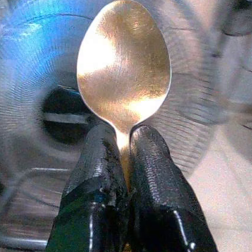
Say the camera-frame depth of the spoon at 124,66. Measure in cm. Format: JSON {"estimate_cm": 11.4}
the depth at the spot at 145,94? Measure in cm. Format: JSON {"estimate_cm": 11.3}
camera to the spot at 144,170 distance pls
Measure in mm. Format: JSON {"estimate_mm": 68}
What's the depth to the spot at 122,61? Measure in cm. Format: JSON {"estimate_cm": 11.3}
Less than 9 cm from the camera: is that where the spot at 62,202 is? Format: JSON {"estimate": true}
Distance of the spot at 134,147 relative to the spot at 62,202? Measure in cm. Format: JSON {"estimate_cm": 3.2}
